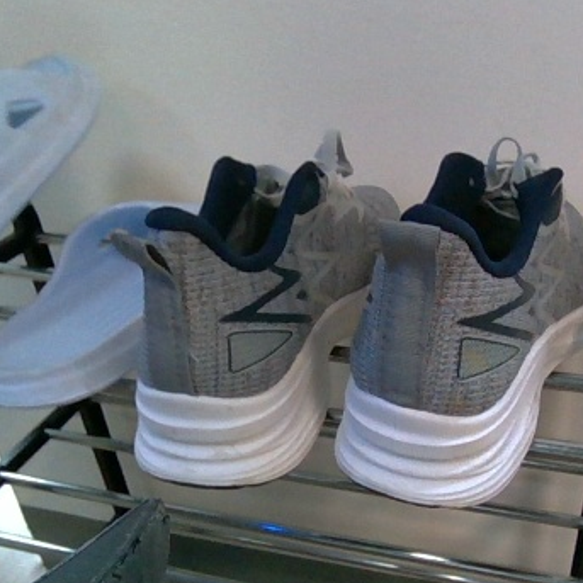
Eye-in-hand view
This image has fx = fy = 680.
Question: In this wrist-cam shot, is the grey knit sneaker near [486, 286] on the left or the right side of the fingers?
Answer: right

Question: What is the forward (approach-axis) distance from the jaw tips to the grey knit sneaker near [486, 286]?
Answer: 0.164 m

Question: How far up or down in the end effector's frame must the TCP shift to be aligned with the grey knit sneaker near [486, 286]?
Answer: 0.031 m down

